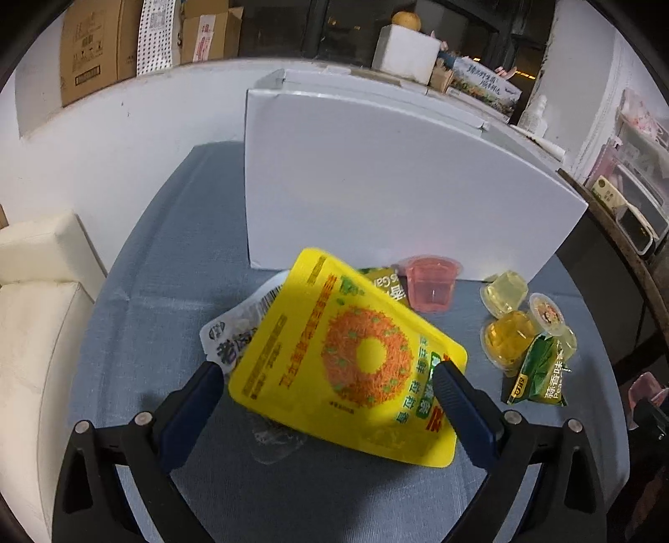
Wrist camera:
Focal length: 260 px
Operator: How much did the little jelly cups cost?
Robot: Can't tell from the photo.
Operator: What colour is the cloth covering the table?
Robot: The tablecloth is greyish blue.
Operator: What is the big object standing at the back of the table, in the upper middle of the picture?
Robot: It is a large white box.
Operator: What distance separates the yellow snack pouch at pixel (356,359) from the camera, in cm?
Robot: Close to 11.2cm.
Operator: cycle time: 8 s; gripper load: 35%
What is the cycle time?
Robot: The cycle time is 8 s.
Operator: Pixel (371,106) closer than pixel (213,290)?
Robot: Yes
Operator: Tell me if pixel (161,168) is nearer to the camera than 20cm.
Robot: No
